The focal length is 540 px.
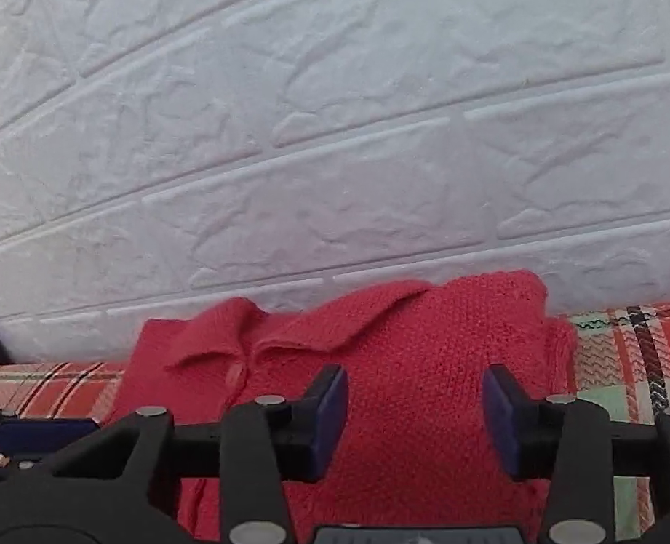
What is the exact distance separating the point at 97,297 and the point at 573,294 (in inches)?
12.73

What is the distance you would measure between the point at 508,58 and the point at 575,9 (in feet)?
0.118

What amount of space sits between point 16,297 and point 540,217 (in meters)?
0.422

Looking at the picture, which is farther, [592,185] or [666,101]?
[592,185]

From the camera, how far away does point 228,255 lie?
31.7 centimetres

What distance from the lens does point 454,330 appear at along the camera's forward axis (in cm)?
19.8

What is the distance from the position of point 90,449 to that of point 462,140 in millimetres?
205

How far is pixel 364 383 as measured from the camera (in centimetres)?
19.6

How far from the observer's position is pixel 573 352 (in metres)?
0.204

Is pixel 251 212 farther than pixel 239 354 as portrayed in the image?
Yes

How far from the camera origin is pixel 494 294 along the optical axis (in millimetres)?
203

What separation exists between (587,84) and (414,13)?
0.080 metres

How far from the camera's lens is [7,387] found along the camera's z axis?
0.396 m

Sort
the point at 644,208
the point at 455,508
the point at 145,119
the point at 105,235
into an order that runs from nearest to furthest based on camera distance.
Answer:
1. the point at 455,508
2. the point at 644,208
3. the point at 145,119
4. the point at 105,235

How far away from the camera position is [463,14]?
20.3cm

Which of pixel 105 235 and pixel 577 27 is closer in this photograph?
pixel 577 27

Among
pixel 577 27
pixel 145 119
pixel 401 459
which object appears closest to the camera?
pixel 401 459

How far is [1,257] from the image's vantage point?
0.396 metres

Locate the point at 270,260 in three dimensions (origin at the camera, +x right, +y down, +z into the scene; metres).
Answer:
(-0.037, -0.007, 0.310)

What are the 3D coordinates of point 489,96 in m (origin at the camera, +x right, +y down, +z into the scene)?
(0.066, -0.076, 0.221)

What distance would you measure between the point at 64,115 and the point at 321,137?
0.167m

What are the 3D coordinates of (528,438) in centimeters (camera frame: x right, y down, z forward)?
(3.5, 3.1, 9.2)

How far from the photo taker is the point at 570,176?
0.230 meters
